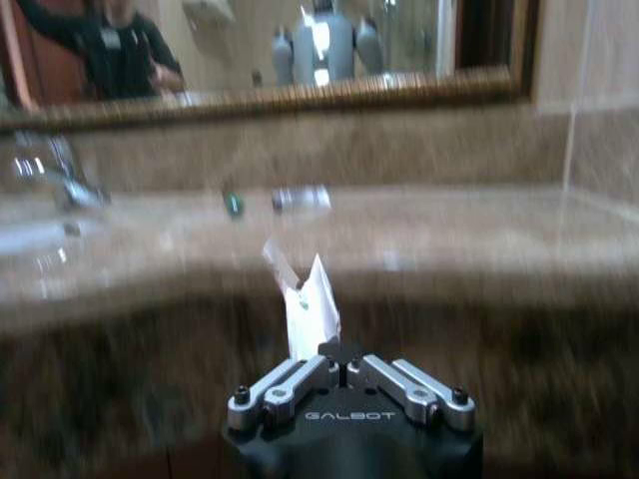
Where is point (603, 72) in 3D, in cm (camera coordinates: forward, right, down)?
(55.8, 49.1, -22.7)

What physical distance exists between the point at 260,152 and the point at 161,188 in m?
0.282

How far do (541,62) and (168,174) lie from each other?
0.862 metres

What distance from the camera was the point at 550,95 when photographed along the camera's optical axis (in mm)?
639

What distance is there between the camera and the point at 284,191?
77.7cm

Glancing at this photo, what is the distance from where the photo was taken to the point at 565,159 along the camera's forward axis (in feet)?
2.120

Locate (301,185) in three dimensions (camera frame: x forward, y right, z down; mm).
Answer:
(765, -49, -108)

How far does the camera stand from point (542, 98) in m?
0.642

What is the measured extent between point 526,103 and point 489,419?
496 mm

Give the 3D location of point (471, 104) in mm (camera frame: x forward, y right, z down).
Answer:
(667, 312, -221)

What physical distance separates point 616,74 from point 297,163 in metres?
0.594

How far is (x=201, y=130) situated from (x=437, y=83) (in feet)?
1.800

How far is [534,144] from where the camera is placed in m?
0.654

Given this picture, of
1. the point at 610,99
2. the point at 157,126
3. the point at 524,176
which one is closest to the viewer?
the point at 610,99

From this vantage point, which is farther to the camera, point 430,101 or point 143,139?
point 143,139

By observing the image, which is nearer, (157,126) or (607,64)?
(607,64)

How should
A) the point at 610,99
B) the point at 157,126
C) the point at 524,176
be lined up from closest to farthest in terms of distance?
the point at 610,99
the point at 524,176
the point at 157,126

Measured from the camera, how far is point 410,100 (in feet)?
2.244

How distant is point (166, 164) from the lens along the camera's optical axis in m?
0.824

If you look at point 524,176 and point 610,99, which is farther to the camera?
point 524,176

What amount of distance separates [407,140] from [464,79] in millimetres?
139

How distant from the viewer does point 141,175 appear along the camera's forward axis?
2.767 feet

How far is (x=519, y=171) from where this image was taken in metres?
0.670
